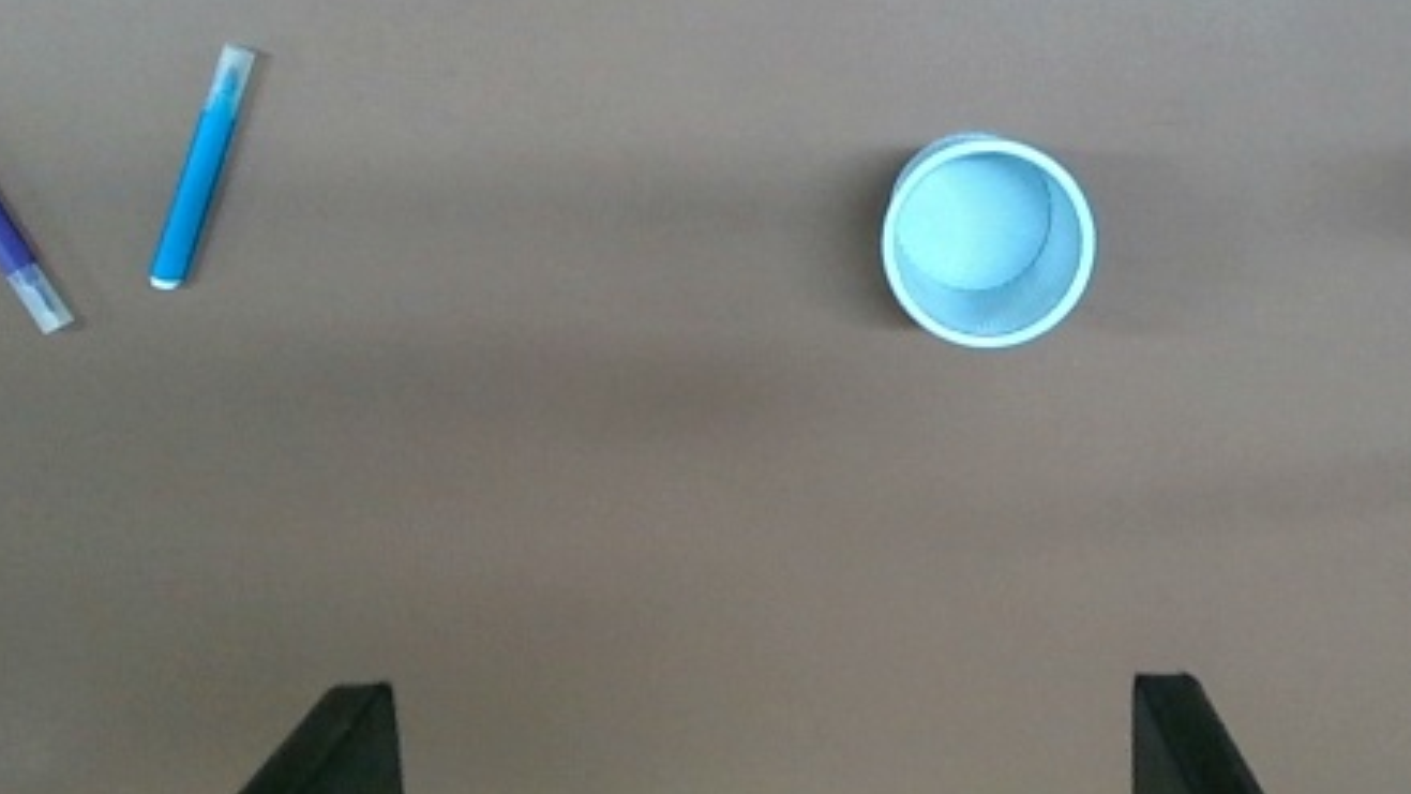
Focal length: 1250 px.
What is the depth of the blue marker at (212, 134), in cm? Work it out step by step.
Actual size: about 13.0 cm
Edge pixels: (165, 287), (240, 48)
Apparent size = sqrt((240 - 165)^2 + (287 - 48)^2) = 250 px
Depth = focal length * actual size / apparent size = 1250 * 13.0 / 250 = 65.0 cm
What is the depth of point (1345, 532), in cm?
64.8
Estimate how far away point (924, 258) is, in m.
0.619
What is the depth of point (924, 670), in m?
0.671
